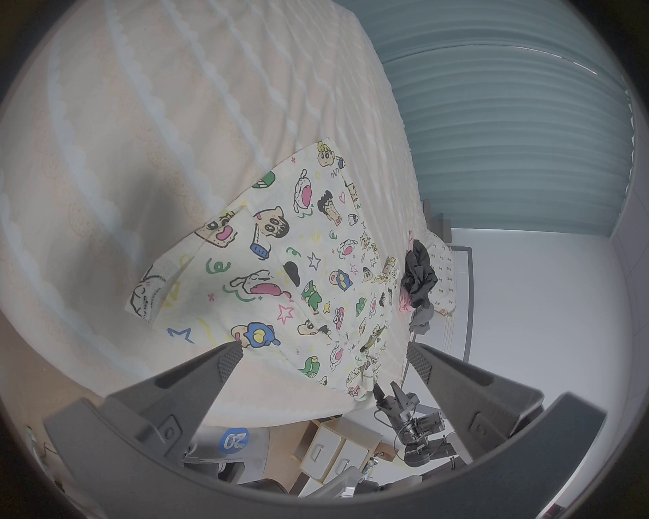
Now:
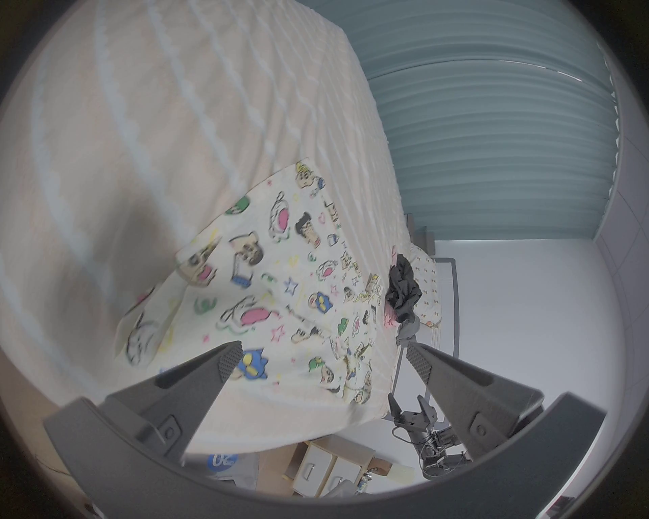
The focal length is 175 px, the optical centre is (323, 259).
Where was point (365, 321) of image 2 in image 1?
[382, 303]
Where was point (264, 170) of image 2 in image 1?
[288, 147]
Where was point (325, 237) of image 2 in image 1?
[345, 216]
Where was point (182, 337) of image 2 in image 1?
[210, 305]
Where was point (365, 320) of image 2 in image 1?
[381, 301]
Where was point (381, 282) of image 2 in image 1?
[398, 266]
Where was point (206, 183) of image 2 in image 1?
[234, 158]
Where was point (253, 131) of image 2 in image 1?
[275, 111]
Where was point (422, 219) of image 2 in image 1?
[438, 206]
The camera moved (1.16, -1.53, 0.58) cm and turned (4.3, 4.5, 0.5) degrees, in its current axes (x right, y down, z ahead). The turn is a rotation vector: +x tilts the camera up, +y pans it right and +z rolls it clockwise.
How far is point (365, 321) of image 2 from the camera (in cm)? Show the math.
In image 1: (382, 303)
Lens distortion: small
Corrected for the turn = (382, 303) rotated by (-4.3, -4.5, -0.5) degrees = (369, 316)
Shift in y = 316 - 321 = -5 px, too small to triangulate
Depth ≈ 48.8 cm
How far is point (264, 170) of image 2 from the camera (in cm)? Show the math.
In image 1: (288, 147)
Lens distortion: too large to triangulate
Depth ≈ 20.2 cm
